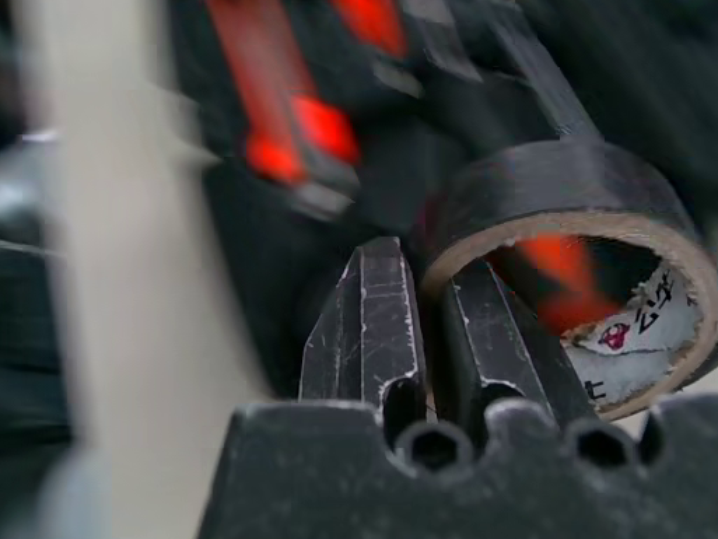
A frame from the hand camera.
camera depth of the point at (282, 221) ... 180 mm
foreground pick, the point at (682, 528) vs the point at (244, 263) ... The point at (682, 528)
the point at (500, 294) depth estimate ... 75 mm
the point at (455, 224) vs the point at (444, 81) closest ... The point at (455, 224)
camera depth of the point at (391, 186) ... 174 mm
3D dist the point at (682, 528) to the point at (500, 294) ... 37 mm
